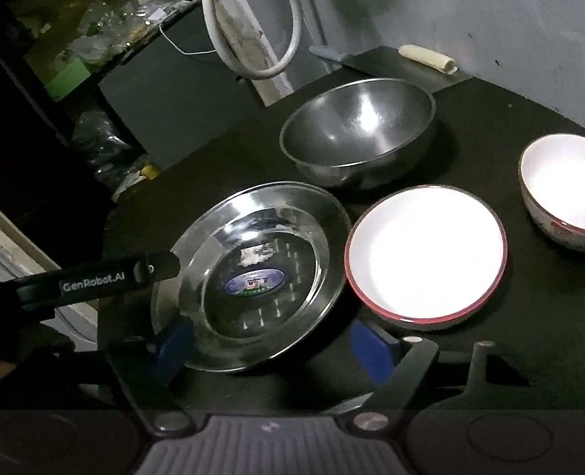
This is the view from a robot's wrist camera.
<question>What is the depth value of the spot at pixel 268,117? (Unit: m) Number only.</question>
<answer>0.420</answer>
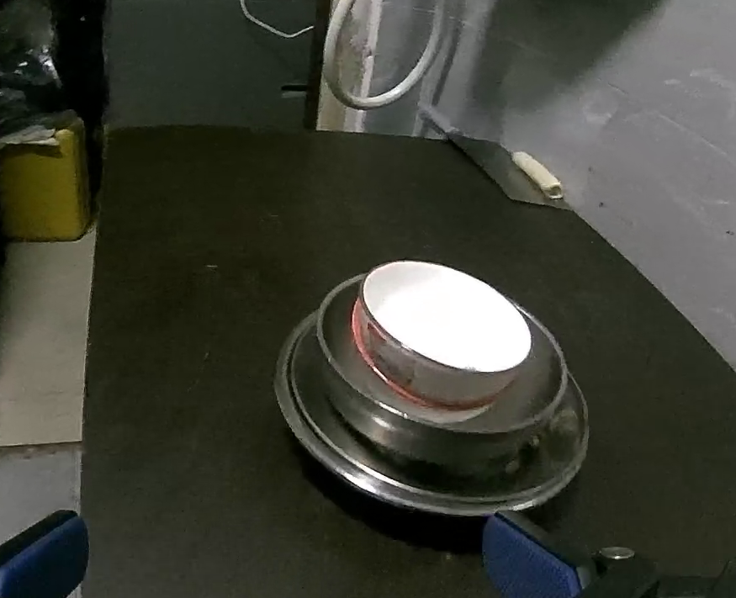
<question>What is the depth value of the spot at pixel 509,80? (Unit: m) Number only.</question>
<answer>0.741</answer>
